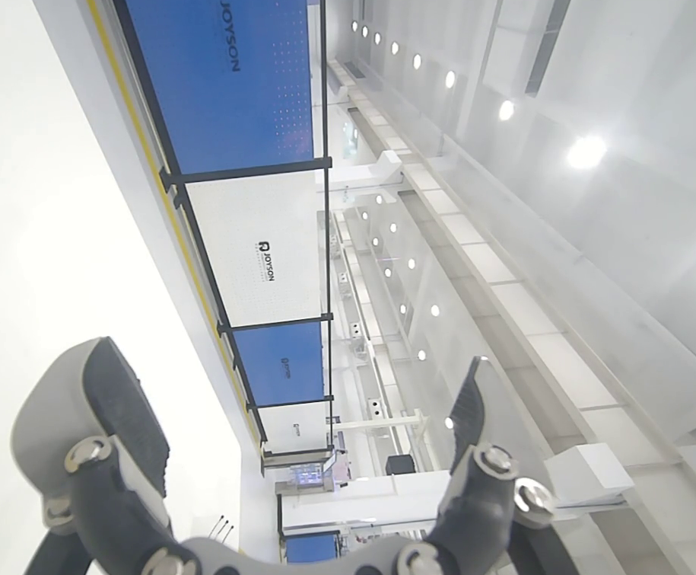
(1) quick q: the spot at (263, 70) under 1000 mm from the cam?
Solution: Nope
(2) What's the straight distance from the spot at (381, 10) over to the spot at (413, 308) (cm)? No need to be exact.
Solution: 609
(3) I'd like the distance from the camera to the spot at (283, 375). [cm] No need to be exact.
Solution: 323
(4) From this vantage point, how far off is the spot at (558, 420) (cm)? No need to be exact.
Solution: 364
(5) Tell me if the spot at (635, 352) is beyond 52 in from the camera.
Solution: Yep
